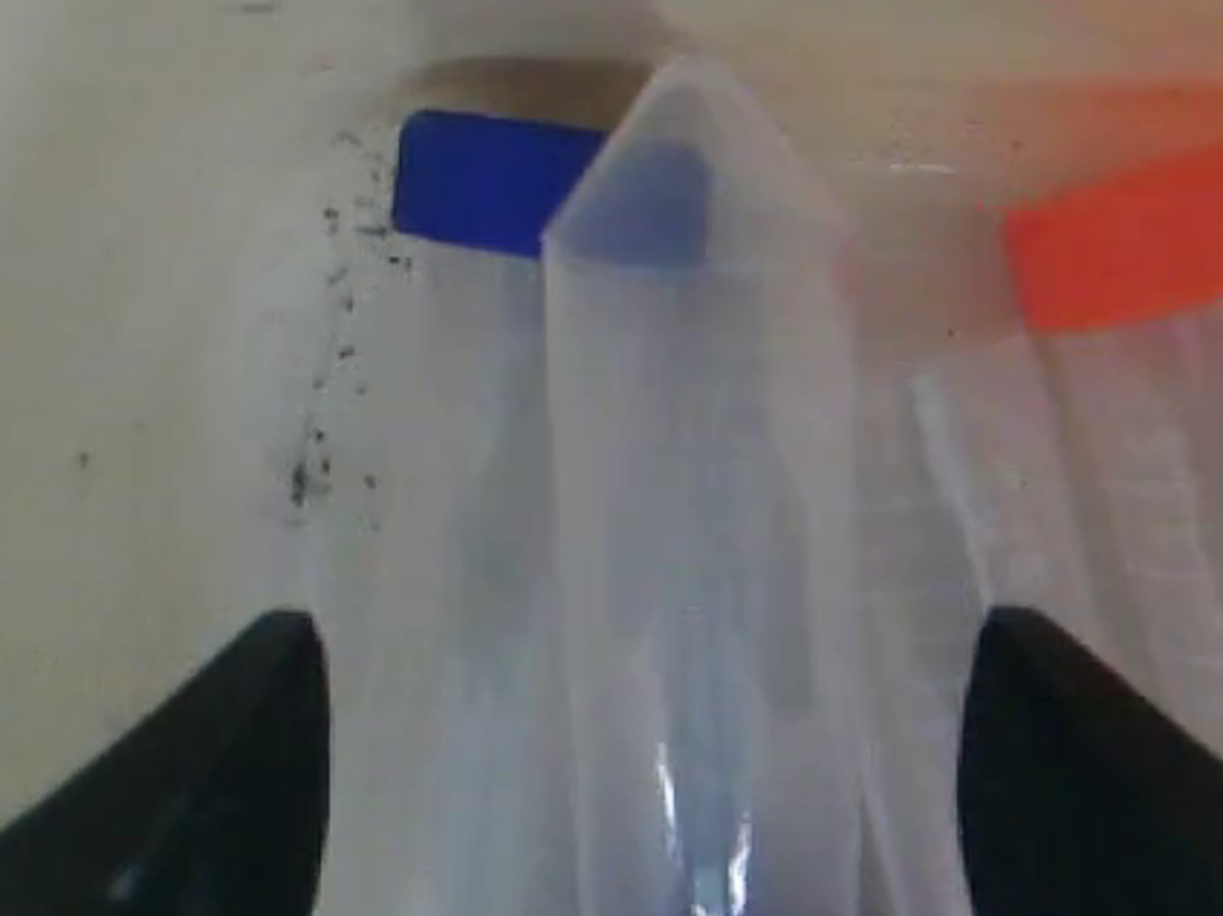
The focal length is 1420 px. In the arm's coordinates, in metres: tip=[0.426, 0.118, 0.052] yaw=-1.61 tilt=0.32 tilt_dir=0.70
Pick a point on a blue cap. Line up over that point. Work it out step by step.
Blue cap: pixel (481, 180)
Going straight down, the gripper lands at: (730, 560)
Offset right in the image: about -0.028 m
Offset up in the image: about 0.043 m
Image right, in the arm's axes = (cos(yaw), sin(yaw)) = (cos(-1.61), sin(-1.61)) = (-0.039, -0.999)
Image up, in the arm's axes = (-sin(yaw), cos(yaw)) = (0.999, -0.039)
Move = offset right * image right + offset up * image up = -0.028 * (-0.039, -0.999) + 0.043 * (0.999, -0.039) = (0.044, 0.026) m
Target = tip + move = (0.426, 0.118) + (0.044, 0.026) = (0.470, 0.144) m
Distance to move = sqrt(0.044^2 + 0.026^2) = 0.051 m
Lined up to begin with (within 0.02 m)? 0.051 >= 0.02, so no
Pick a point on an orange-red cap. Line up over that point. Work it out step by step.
Orange-red cap: pixel (1163, 252)
Going straight down, the gripper lands at: (730, 560)
Offset right in the image: about 0.045 m
Offset up in the image: about 0.038 m
Image right, in the arm's axes = (cos(yaw), sin(yaw)) = (cos(-1.61), sin(-1.61)) = (-0.039, -0.999)
Image up, in the arm's axes = (-sin(yaw), cos(yaw)) = (0.999, -0.039)
Move = offset right * image right + offset up * image up = 0.045 * (-0.039, -0.999) + 0.038 * (0.999, -0.039) = (0.036, -0.046) m
Target = tip + move = (0.426, 0.118) + (0.036, -0.046) = (0.462, 0.072) m
Distance to move = sqrt(0.036^2 + (-0.046)^2) = 0.058 m
Lined up to begin with (within 0.02 m)? 0.058 >= 0.02, so no
